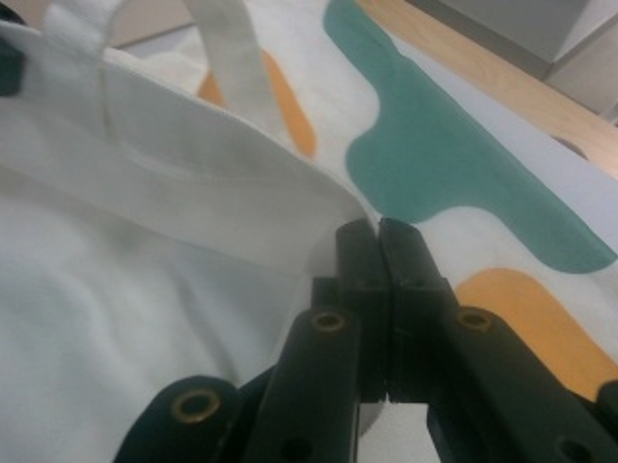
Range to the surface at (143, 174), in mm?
I'd say 150 millimeters.
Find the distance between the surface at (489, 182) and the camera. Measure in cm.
21.8 centimeters, roughly.
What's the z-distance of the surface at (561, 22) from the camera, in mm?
That's 1343 millimeters.
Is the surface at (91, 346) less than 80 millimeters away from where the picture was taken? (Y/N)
N.
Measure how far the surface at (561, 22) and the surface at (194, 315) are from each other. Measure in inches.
Roughly 64.9 inches.
